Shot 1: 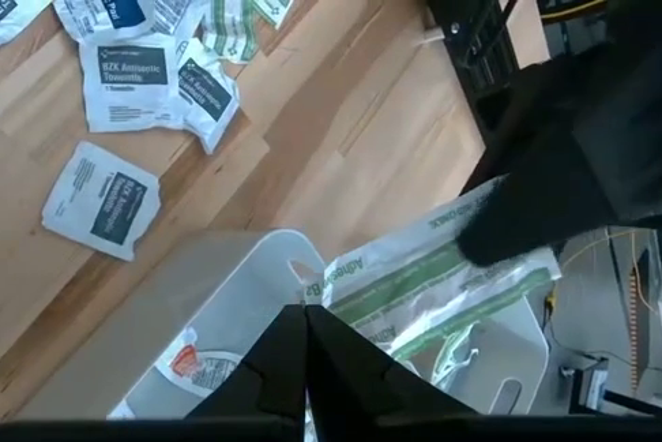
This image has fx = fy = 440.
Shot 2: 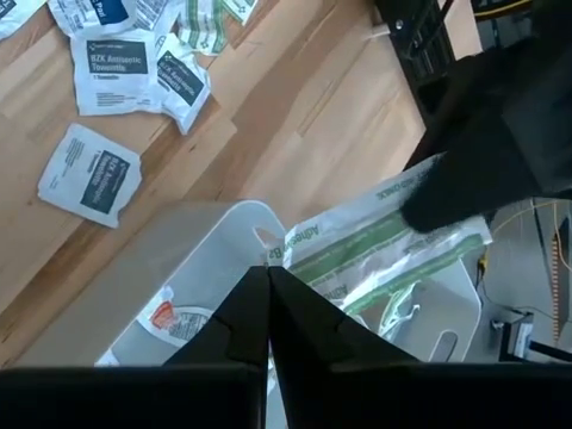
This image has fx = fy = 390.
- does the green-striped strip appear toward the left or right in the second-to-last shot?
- right
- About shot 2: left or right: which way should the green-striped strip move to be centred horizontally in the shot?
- left
